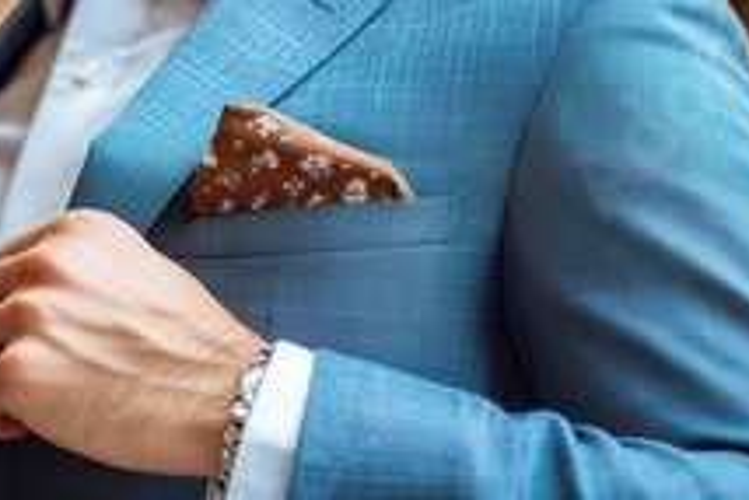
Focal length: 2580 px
Q1. What's the distance between the surface at 708,417 and the patterned pocket square at 285,166? (in cm) No need to be exact. Digits only.
A1. 20

Q2. Looking at this photo, what's the depth of the patterned pocket square at 285,166? (in cm) No need to be exact. Digits only.
A2. 104

Q3. Looking at this photo, what's the depth of the jacket breast pocket? (in cm) No need to be exact. Digits only.
A3. 104

Q4. How far is the jacket breast pocket at 323,229 located from the surface at 127,183? (in cm) No need to be exact. Digits only.
A4. 9

Q5. Tell me the distance from the viewpoint to the surface at 127,183. (in cm) No need to be exact. Digits only.
A5. 108

Q6. Tell me the distance from the viewpoint to the surface at 488,26. (in cm) No need to be exact. Digits only.
A6. 108

